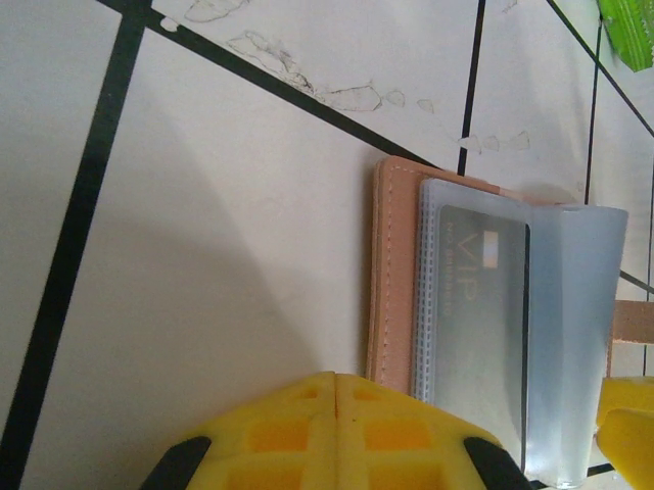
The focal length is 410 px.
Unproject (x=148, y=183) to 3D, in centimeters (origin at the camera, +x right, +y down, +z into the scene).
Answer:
(-3.2, -1.2, 7.3)

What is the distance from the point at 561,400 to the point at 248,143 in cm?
13.6

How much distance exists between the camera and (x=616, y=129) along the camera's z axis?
21.8 centimetres

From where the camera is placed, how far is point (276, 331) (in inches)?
3.50

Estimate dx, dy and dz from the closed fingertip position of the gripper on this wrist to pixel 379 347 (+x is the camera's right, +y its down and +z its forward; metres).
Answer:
(0.012, -0.010, 0.005)

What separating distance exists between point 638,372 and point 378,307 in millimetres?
222

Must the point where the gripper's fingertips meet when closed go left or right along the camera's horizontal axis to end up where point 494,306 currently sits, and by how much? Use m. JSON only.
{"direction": "right", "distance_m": 0.051}

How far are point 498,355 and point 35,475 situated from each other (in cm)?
11.8

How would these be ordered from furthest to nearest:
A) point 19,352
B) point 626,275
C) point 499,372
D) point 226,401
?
point 626,275 > point 499,372 > point 226,401 > point 19,352

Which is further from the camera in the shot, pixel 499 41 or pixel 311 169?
pixel 499 41

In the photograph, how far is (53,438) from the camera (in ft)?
0.210

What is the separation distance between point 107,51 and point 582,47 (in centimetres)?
21.3

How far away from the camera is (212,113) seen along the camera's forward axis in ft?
0.266

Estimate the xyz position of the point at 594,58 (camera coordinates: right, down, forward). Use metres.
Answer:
(0.135, -0.095, 0.201)

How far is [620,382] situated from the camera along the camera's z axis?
16.4 cm

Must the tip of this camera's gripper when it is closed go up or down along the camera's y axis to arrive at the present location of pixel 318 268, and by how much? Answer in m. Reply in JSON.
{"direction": "up", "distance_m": 0.029}

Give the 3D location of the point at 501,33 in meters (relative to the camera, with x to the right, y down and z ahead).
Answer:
(0.065, -0.079, 0.148)

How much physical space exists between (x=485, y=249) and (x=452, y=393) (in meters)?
0.043

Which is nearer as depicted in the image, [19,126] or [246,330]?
[19,126]

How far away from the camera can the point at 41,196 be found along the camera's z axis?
0.064 metres

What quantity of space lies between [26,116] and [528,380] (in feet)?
0.508

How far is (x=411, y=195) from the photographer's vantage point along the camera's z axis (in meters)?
0.106

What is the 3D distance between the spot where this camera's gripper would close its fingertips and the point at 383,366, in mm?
15

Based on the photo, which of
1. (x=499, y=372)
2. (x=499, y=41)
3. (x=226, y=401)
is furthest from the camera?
(x=499, y=41)

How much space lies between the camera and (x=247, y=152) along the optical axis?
0.086 m

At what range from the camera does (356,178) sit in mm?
104
